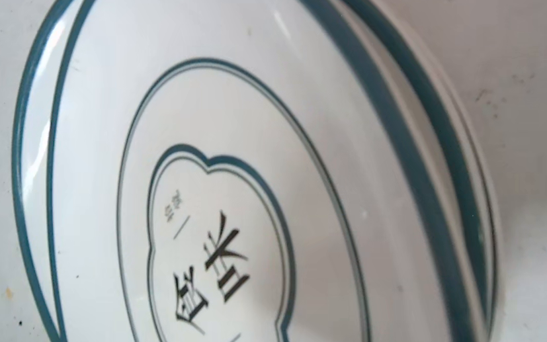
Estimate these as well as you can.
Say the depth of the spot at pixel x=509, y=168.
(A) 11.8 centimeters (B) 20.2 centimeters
A
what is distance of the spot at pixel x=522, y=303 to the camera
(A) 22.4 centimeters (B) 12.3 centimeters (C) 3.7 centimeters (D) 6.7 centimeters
B
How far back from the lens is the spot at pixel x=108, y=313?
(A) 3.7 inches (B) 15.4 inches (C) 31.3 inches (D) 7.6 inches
D
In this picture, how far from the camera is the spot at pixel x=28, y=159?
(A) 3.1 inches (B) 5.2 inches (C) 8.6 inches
C
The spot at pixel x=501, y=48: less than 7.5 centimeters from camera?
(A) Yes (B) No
B
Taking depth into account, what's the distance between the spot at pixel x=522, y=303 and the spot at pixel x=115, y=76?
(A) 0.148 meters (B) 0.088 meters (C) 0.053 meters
A
